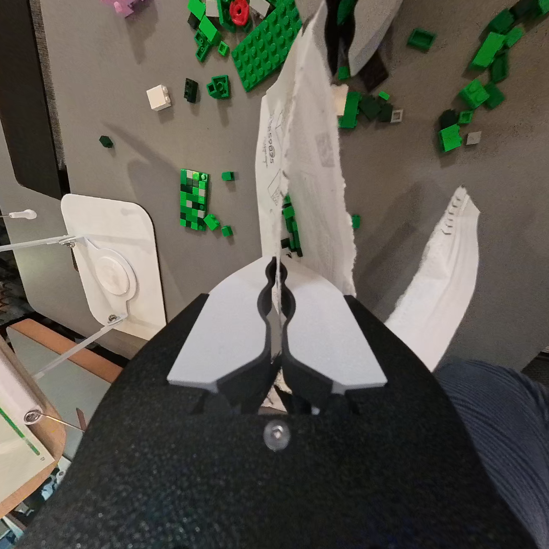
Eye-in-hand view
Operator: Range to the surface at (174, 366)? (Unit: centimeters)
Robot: Roughly 6.8 cm from the viewpoint.
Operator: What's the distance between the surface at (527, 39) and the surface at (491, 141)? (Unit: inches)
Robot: They're about 2.3 in apart.
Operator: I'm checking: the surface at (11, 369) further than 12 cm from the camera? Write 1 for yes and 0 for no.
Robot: 1
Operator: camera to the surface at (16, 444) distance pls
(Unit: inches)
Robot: The depth is 8.7 in.
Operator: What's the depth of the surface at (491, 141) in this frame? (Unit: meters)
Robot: The camera is 0.171 m from the surface at (491, 141).
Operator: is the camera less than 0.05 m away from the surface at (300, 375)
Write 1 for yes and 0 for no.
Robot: 0
